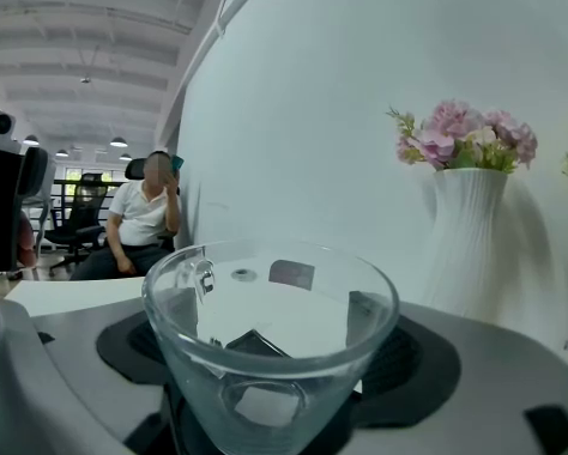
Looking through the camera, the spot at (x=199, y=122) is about 983mm away.
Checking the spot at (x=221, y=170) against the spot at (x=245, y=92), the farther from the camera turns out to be the spot at (x=221, y=170).
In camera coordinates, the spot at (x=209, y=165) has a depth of 832mm.
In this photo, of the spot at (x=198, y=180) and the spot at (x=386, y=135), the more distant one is the spot at (x=198, y=180).
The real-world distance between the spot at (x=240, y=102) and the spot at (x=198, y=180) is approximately 556mm.
